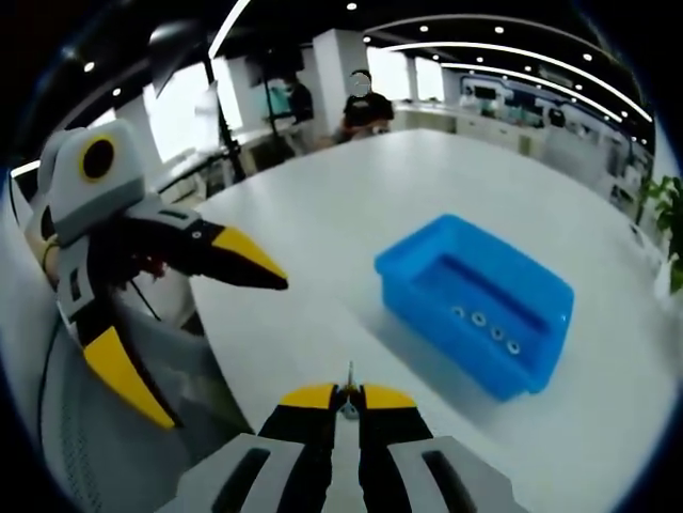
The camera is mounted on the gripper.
Looking through the camera, point column 176, row 144 is about 2523 mm away.
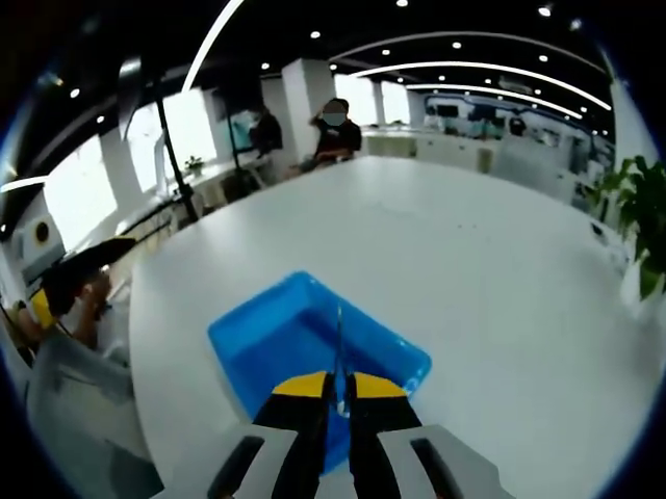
Looking through the camera, point column 213, row 96 is about 1269 mm away.
